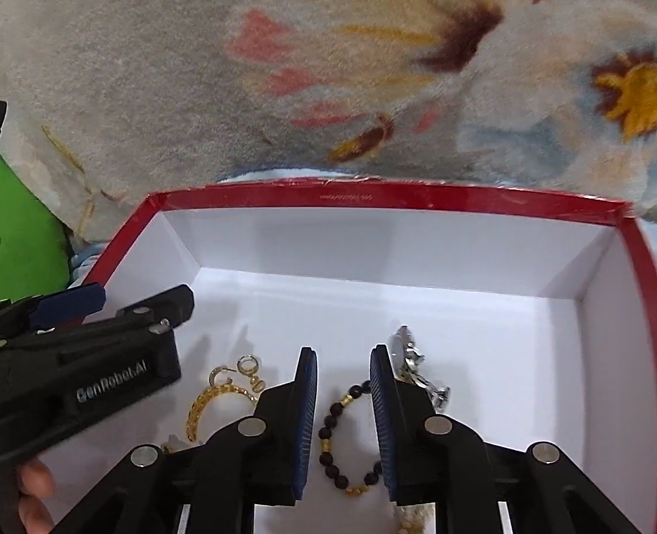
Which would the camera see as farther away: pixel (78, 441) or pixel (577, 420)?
pixel (78, 441)

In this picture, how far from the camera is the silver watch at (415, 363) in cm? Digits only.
19.5

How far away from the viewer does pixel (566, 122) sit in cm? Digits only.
17.6

